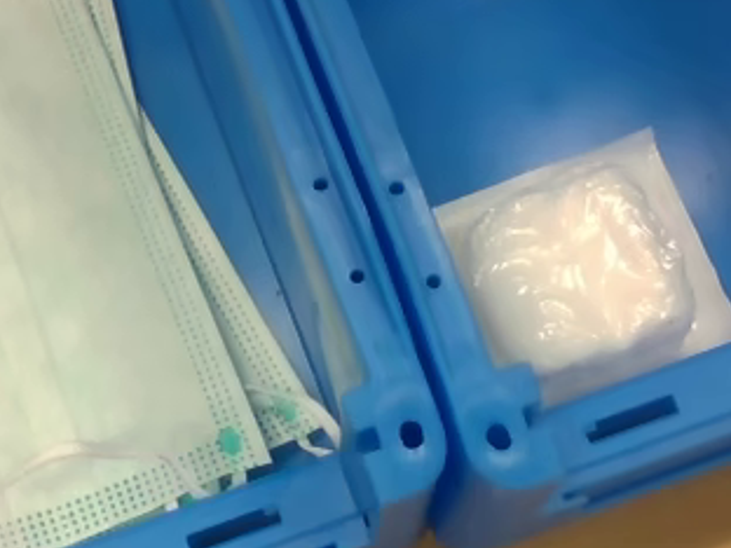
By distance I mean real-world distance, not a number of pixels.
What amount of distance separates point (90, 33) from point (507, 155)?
12.2 cm

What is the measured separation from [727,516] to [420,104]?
0.141 m

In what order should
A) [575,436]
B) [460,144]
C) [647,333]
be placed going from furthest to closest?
[460,144], [647,333], [575,436]

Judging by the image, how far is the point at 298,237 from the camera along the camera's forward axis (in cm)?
30.2

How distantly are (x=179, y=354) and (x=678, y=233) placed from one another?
0.454ft

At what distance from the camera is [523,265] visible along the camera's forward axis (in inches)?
14.57

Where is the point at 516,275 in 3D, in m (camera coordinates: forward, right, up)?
(0.369, 0.038, 0.000)

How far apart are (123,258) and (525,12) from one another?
0.452 ft

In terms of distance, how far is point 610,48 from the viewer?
0.421 metres

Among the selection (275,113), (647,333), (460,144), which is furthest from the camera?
(460,144)

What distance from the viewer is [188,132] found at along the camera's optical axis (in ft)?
1.340

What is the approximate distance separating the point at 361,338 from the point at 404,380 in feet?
0.039

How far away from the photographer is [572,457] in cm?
31.9

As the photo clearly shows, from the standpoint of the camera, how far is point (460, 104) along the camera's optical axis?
0.416 meters

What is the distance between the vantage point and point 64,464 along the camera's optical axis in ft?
1.173

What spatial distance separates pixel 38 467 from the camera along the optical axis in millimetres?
357

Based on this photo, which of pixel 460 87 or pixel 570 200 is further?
pixel 460 87

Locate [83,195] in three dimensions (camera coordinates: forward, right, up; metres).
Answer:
(0.388, -0.076, 0.021)

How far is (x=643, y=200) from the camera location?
382 millimetres

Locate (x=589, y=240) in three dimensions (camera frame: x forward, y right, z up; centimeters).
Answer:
(37.2, 5.7, 0.8)

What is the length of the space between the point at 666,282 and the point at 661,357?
0.063 ft

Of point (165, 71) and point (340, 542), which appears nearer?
point (340, 542)

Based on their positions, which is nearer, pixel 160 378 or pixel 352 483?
pixel 352 483
